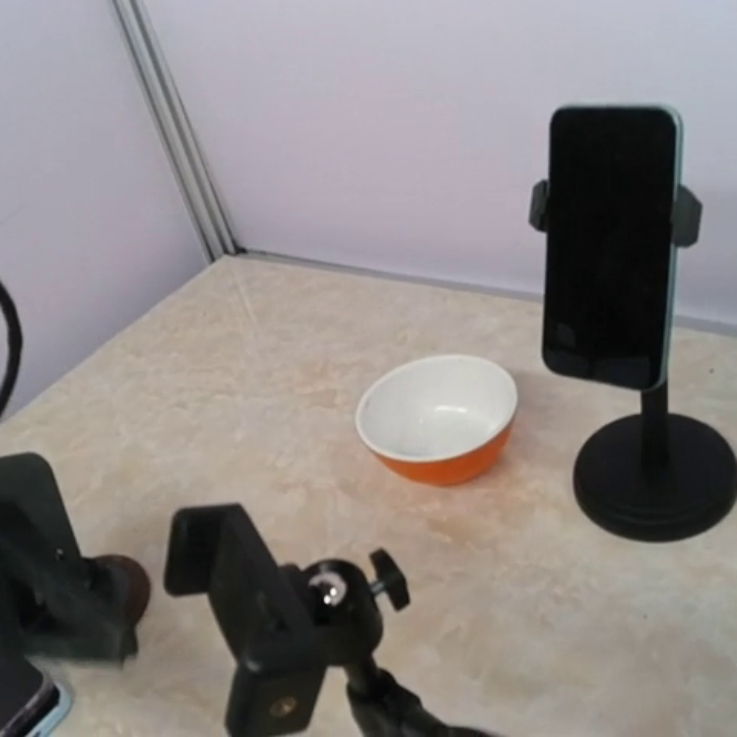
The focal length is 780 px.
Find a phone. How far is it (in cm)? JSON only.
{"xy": [614, 157], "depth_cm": 36.9}
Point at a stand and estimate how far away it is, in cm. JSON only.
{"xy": [654, 476], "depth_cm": 49.4}
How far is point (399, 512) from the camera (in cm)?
55.6
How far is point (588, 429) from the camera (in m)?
0.571
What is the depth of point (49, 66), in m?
0.824
